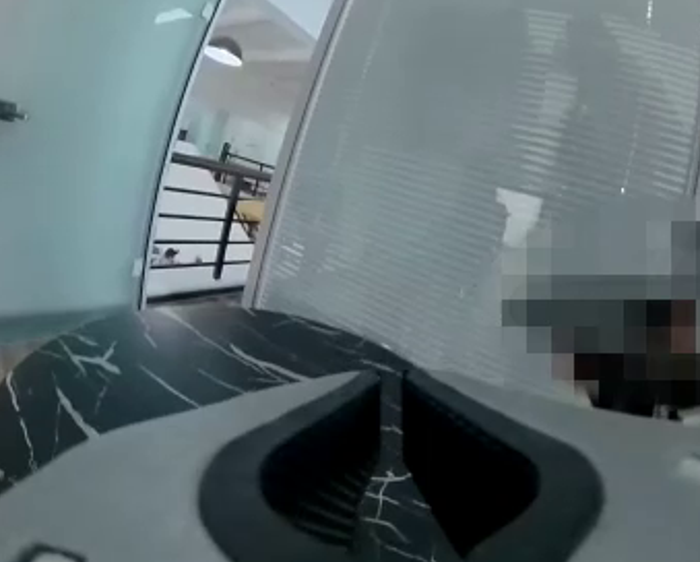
| est. distance the surface at 436,315 to the surface at 255,56 | 240 cm |
| measured depth of the surface at 234,135 | 225 cm |
| the surface at 157,143 or the surface at 436,315 nearer camera | The surface at 436,315 |
| distance between the surface at 492,298 and the surface at 157,143 | 173 cm |
| the surface at 255,56 distance from lens | 202 cm |
| distance between the surface at 234,135 and the surface at 521,139 | 226 cm |
| the surface at 492,298 distance from lens | 70 cm |
| the surface at 587,40 depth estimate | 49 cm |
